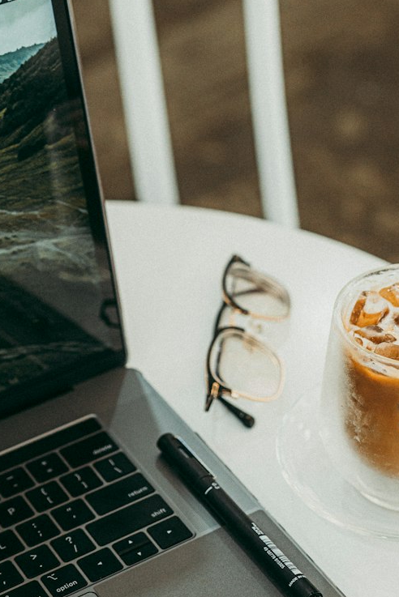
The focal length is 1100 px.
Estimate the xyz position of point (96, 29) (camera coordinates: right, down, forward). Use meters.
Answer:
(-0.22, -0.57, 2.34)

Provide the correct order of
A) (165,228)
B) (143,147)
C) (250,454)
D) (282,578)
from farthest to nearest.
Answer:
(143,147)
(165,228)
(250,454)
(282,578)

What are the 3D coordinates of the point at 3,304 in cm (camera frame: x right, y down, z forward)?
(-12, 0, 69)

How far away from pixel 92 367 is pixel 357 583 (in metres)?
0.24

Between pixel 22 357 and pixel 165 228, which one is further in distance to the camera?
pixel 165 228

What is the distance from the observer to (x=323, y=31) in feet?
7.72

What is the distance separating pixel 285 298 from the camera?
830 millimetres

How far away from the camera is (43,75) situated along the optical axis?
0.63 metres

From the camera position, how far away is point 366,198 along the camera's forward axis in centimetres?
204

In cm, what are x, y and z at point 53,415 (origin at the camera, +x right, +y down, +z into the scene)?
(-10, 8, 73)

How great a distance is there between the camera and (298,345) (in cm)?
80

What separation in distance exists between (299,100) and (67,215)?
1.61 metres

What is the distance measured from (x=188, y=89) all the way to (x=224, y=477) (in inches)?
65.9

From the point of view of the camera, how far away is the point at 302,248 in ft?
2.94

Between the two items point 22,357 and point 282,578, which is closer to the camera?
point 282,578

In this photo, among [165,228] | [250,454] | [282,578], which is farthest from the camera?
[165,228]

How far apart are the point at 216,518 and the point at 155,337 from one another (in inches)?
7.6

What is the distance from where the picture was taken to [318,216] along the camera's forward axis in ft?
6.57

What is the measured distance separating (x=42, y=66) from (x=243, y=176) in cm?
147

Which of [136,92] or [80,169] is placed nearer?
[80,169]

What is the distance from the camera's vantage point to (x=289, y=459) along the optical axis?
0.71 m

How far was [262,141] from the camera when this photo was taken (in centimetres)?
110

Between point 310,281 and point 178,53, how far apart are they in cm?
155
